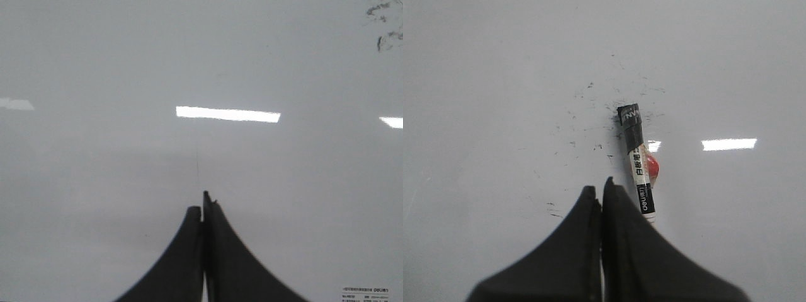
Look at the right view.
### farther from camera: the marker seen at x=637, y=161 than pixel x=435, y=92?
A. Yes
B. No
B

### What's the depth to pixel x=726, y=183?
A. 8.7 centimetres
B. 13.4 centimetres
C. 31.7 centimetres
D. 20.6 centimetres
C

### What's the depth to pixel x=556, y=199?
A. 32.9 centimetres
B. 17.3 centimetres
A

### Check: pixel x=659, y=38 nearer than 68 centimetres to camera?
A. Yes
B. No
A

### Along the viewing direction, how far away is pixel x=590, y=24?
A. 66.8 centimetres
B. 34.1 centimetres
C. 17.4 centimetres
B

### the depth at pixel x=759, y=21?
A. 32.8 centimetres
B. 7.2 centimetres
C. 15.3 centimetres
A

